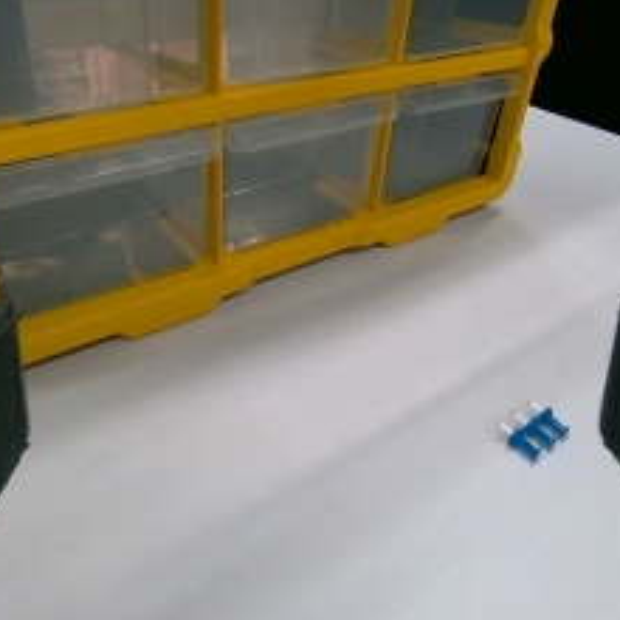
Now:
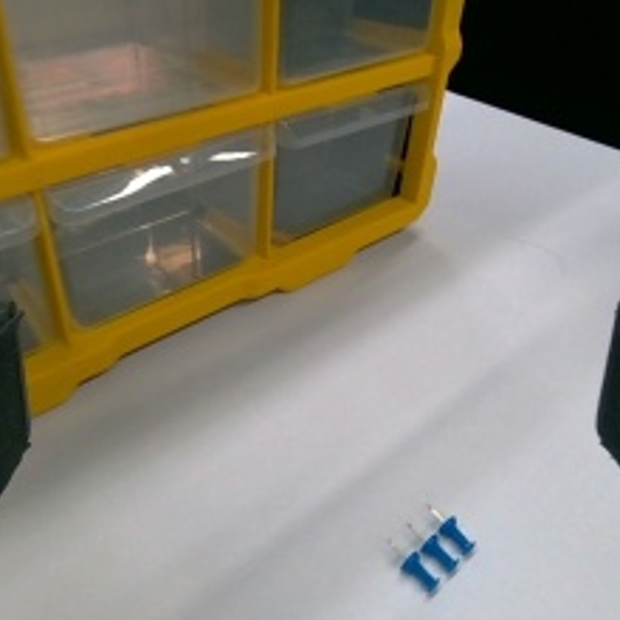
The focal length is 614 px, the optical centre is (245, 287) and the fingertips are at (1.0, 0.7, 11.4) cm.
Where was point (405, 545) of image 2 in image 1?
[510, 425]
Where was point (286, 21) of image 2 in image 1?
[415, 4]
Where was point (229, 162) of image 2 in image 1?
[359, 119]
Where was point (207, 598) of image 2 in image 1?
[346, 452]
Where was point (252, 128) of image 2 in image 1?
[380, 93]
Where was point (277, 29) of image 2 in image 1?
[409, 9]
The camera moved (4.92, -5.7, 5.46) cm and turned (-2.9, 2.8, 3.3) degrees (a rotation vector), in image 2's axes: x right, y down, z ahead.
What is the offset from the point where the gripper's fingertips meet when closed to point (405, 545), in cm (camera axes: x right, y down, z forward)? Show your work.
In image 1: (510, 425)
Lens distortion: small
With the camera's turn undone = (510, 425) rotated by (2.9, -2.8, -3.3) degrees = (479, 376)
Parallax in y = 376 - 545 = -169 px
Pixels from centre = 376 - 287 = 89 px
Depth = (focal length * move down - pixels from centre * move ahead) / parallax = (614 * (-5.7) - 89 * 5.46) / (-169) = (-3499.8 - 485.94) / (-169) = -3985.74 / (-169) = 23.6 cm
Right of the camera = (x - centre x) * depth / focal length = (405 - 245) * 23.6 / 614 = 6.1 cm
Down from the camera = (y - centre y) * depth / focal length = (545 - 287) * 23.6 / 614 = 9.9 cm
From the fingertips = (right, down, depth) - fingertips = (6.1, 9.9, 23.6) - (1.0, 0.7, 11.4) = (5.1, 9.2, 12.2) cm
Between the fingers? no
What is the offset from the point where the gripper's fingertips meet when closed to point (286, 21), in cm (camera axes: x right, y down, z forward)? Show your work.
In image 1: (415, 4)
Lens distortion: small
With the camera's turn undone = (415, 4) rotated by (2.9, -2.8, -3.3) degrees = (369, -40)
Parallax in x = 369 - 286 = 83 px
Pixels from centre = 369 - 245 = 124 px
Depth = (focal length * move right - pixels from centre * move ahead) / parallax = (614 * 4.92 - 124 * 5.46) / 83 = (3020.88 - 677.04) / 83 = 2343.84 / 83 = 28.2 cm
Right of the camera = (x - centre x) * depth / focal length = (286 - 245) * 28.2 / 614 = 1.9 cm
Down from the camera = (y - centre y) * depth / focal length = (21 - 287) * 28.2 / 614 = -12.2 cm
From the fingertips = (right, down, depth) - fingertips = (1.9, -12.2, 28.2) - (1.0, 0.7, 11.4) = (0.9, -12.9, 16.8) cm
Between the fingers? no
